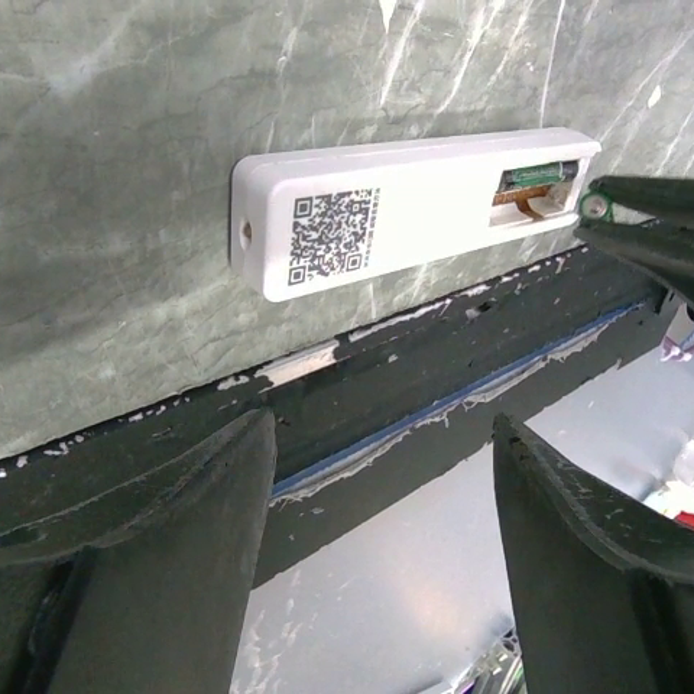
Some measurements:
Panning a tight window horizontally from the green battery seen at (560, 172) toward the QR code label seen at (334, 217): is that a pan to the left or right?
Answer: Left.
Would light from a torch held at the QR code label seen at (334, 217) have to travel right or left across the picture to reach the green battery seen at (560, 172)?
Answer: Right.
